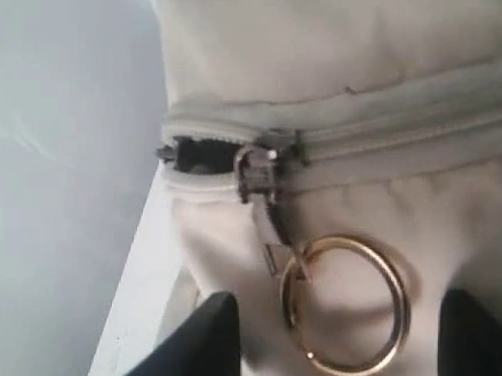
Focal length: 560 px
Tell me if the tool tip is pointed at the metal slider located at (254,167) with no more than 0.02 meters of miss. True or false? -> false
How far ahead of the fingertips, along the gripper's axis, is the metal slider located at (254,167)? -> 10 millimeters
